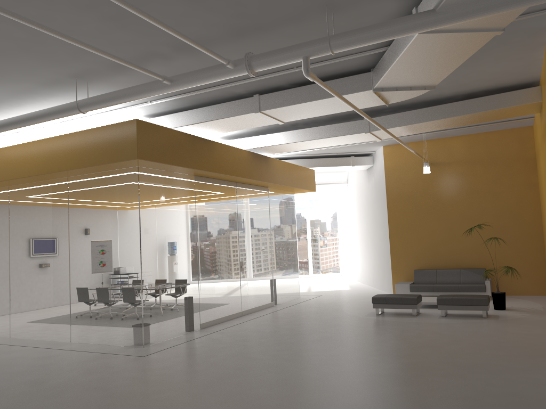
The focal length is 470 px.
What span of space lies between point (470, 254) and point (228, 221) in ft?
22.6

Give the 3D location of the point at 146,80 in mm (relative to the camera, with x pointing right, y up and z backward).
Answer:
(-2059, 2024, -7720)

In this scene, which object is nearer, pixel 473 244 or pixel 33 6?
pixel 33 6

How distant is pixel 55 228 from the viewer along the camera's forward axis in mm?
9654

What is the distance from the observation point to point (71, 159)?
8.75 meters

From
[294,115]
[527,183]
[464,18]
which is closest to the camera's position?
[464,18]

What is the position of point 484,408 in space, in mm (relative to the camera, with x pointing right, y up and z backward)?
(2122, -2053, -4747)

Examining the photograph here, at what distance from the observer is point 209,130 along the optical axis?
9.66 metres

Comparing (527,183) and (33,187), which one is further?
(527,183)

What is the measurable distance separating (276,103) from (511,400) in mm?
5638

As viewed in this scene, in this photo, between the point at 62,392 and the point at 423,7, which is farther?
the point at 62,392

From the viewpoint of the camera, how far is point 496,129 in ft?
42.1

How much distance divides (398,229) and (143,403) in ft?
33.7

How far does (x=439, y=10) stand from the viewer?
494cm

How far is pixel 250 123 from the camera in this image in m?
9.26

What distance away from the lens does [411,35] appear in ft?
18.7

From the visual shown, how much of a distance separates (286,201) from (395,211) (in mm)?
3290

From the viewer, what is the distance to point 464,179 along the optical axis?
13333 millimetres

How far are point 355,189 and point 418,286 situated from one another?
6305 millimetres

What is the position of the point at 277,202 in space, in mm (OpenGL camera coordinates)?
(131, 54, -13702)

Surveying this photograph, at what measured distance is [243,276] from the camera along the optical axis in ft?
38.5

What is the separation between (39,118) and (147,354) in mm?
4311

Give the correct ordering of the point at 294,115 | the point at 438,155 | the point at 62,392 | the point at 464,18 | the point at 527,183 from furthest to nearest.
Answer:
the point at 438,155, the point at 527,183, the point at 294,115, the point at 62,392, the point at 464,18
